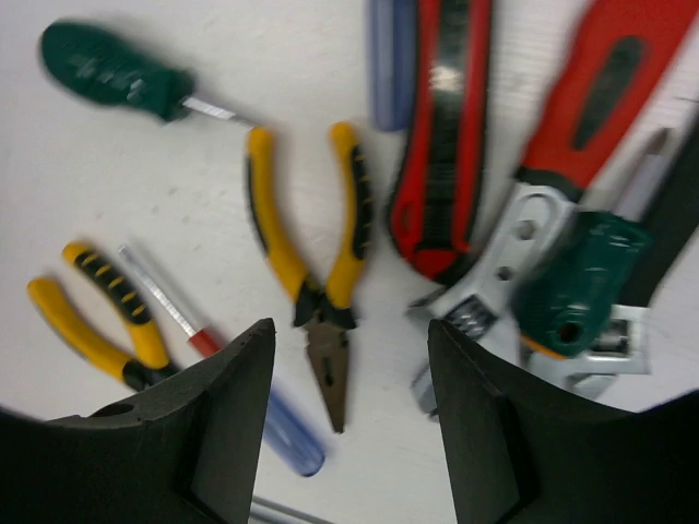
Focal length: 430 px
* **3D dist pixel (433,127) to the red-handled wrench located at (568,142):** 2.0 inches.
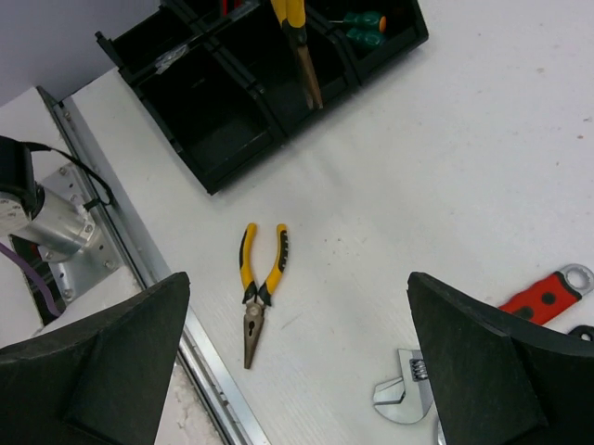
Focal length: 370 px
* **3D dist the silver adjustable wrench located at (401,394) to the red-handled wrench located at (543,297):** 6.7 inches.
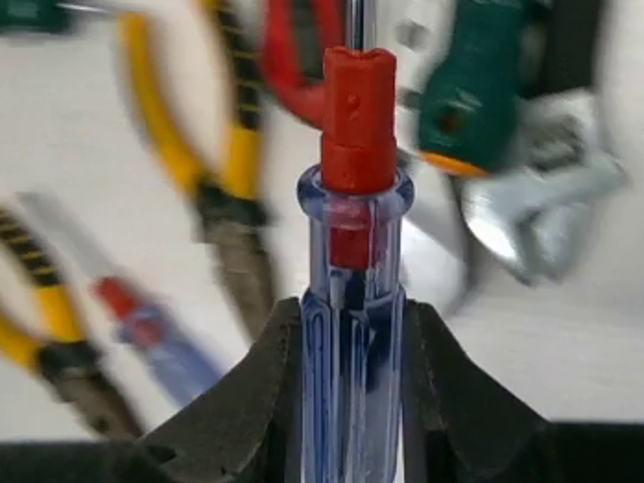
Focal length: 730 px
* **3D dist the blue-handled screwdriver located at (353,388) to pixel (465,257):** 4.6 inches.
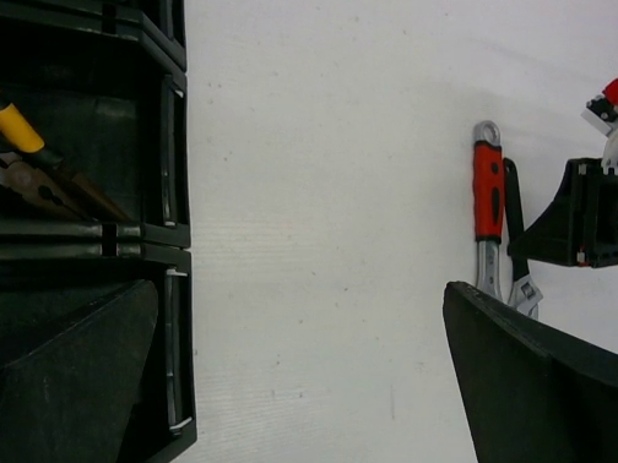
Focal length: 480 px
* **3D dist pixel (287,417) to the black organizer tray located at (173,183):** 7.5 inches.
